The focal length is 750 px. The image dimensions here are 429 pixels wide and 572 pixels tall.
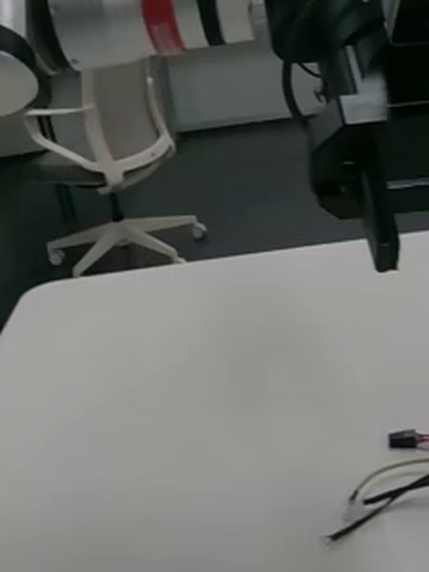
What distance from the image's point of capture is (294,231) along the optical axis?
11.048 ft

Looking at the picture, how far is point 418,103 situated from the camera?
369 mm

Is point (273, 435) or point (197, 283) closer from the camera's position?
point (273, 435)

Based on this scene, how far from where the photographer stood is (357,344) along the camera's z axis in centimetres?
84.6

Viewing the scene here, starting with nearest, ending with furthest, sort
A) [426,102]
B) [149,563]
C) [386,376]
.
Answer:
[426,102] → [149,563] → [386,376]

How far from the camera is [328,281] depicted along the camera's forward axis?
1.019 m

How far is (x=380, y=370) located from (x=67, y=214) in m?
3.240

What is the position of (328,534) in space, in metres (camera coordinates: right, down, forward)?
(0.090, 0.196, 0.570)

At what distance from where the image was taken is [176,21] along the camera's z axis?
0.535m

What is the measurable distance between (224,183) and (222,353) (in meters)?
3.348

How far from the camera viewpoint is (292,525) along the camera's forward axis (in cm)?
58.7

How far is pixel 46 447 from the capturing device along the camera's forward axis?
0.762m

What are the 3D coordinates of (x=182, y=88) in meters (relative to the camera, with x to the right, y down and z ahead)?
(-0.196, -1.248, 5.040)

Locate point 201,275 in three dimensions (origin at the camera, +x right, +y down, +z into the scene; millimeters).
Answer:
(-18, -13, 1116)

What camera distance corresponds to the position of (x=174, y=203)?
156.57 inches

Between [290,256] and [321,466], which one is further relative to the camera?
[290,256]

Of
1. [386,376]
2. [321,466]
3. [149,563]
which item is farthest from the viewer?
[386,376]

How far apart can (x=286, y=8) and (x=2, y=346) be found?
26.08 inches

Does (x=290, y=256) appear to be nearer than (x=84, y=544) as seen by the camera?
No

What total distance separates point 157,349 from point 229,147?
399.8cm

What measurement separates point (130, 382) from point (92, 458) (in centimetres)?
14.4

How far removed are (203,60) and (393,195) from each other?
4.751 metres

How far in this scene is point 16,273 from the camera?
11.166 feet
